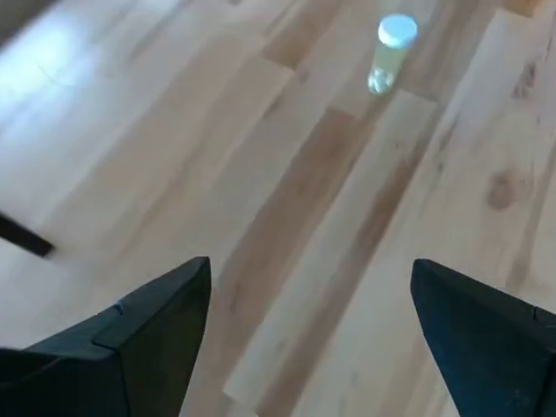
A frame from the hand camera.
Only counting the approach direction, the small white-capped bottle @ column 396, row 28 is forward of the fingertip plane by 20.6 centimeters.
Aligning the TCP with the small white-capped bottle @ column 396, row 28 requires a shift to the right.
